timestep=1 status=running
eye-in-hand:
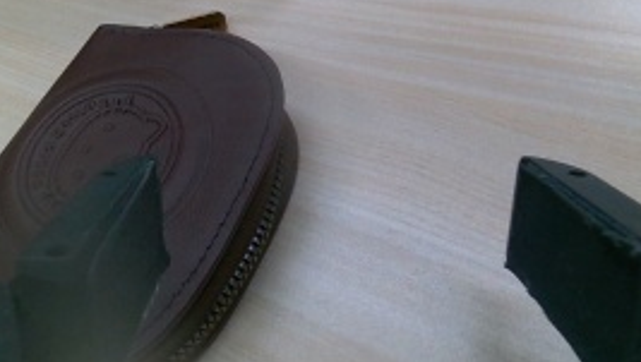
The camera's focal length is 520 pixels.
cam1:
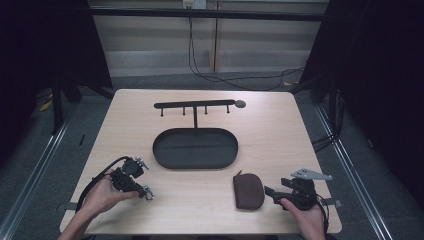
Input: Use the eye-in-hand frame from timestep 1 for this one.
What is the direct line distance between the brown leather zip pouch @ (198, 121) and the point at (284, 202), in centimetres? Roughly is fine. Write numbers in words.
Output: Three centimetres.
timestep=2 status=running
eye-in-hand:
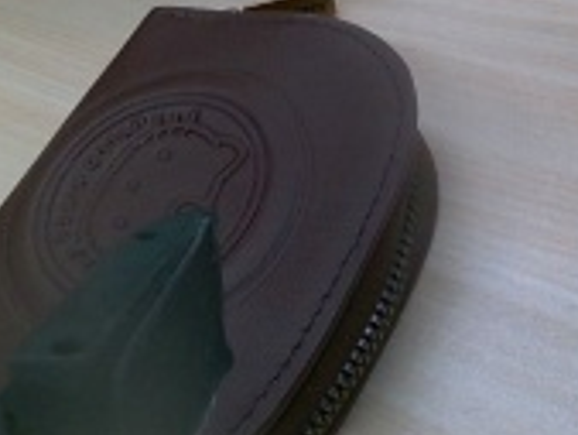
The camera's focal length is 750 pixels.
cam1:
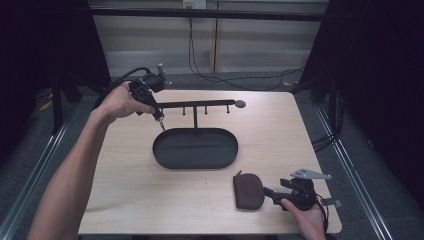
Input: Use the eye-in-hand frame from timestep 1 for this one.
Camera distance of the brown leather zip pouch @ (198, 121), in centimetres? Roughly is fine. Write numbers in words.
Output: Fourteen centimetres.
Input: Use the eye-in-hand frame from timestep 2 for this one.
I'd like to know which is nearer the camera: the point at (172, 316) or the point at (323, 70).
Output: The point at (172, 316).
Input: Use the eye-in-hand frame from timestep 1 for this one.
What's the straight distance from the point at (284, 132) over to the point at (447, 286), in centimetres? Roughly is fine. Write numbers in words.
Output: Six centimetres.
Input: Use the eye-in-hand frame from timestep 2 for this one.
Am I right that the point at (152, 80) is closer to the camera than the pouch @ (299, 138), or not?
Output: No.
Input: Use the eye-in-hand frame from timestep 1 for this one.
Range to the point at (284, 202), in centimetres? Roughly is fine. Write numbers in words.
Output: Fifteen centimetres.
